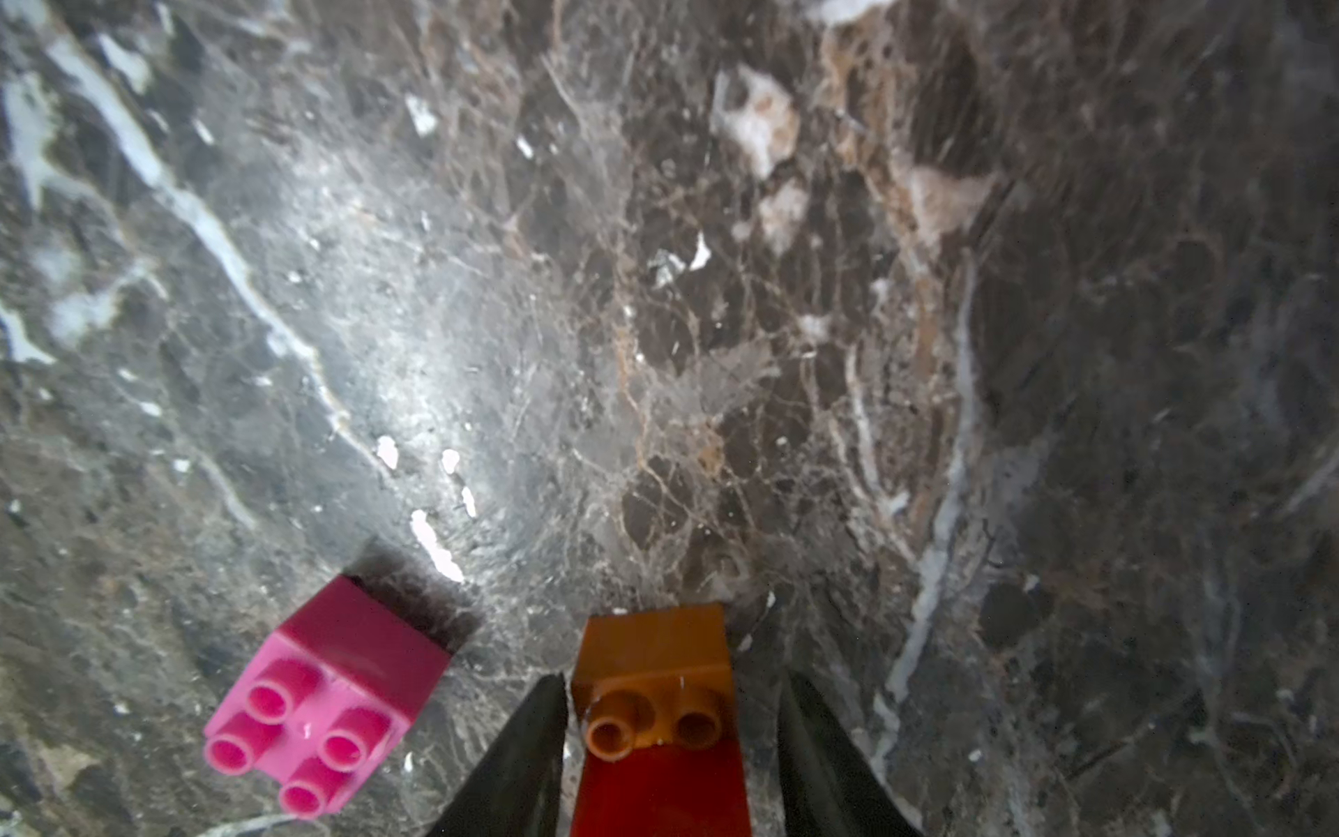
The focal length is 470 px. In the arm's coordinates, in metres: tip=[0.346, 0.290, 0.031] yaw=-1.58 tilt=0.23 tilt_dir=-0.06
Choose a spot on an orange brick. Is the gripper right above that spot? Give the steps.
Orange brick: pixel (653, 653)
Where the gripper would land: (665, 697)
Offset right in the picture ~ -0.002 m
Offset up in the picture ~ 0.008 m
Picture right, in the arm's axes = (cos(yaw), sin(yaw)) = (cos(-1.58), sin(-1.58)) = (-0.009, -1.000)
Picture up, in the arm's axes = (-sin(yaw), cos(yaw)) = (1.000, -0.009)
Move = offset right * picture right + offset up * picture up = -0.002 * (-0.009, -1.000) + 0.008 * (1.000, -0.009) = (0.008, 0.002) m
Target = tip + move = (0.346, 0.290) + (0.008, 0.002) = (0.354, 0.292) m
Length of the move = sqrt(0.008**2 + 0.002**2) = 0.008 m
Lined up (within 0.02 m)? 0.008 < 0.02, so yes
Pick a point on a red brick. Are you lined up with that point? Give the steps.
Red brick: pixel (659, 789)
Where the gripper would land: (665, 697)
Offset right in the picture ~ -0.001 m
Offset up in the picture ~ -0.009 m
Picture right, in the arm's axes = (cos(yaw), sin(yaw)) = (cos(-1.58), sin(-1.58)) = (-0.009, -1.000)
Picture up, in the arm's axes = (-sin(yaw), cos(yaw)) = (1.000, -0.009)
Move = offset right * picture right + offset up * picture up = -0.001 * (-0.009, -1.000) + (-0.009) * (1.000, -0.009) = (-0.009, 0.001) m
Target = tip + move = (0.346, 0.290) + (-0.009, 0.001) = (0.337, 0.291) m
Length of the move = sqrt((-0.009)**2 + 0.001**2) = 0.009 m
Lined up (within 0.02 m)? 0.009 < 0.02, so yes
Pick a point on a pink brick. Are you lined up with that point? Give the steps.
Pink brick: pixel (326, 702)
Where the gripper would land: (665, 697)
Offset right in the picture ~ -0.068 m
Offset up in the picture ~ -0.001 m
Picture right, in the arm's axes = (cos(yaw), sin(yaw)) = (cos(-1.58), sin(-1.58)) = (-0.009, -1.000)
Picture up, in the arm's axes = (-sin(yaw), cos(yaw)) = (1.000, -0.009)
Move = offset right * picture right + offset up * picture up = -0.068 * (-0.009, -1.000) + (-0.001) * (1.000, -0.009) = (0.000, 0.068) m
Target = tip + move = (0.346, 0.290) + (0.000, 0.068) = (0.346, 0.358) m
Length of the move = sqrt(0.000**2 + 0.068**2) = 0.068 m
Lined up (within 0.02 m)? 0.068 >= 0.02, so no
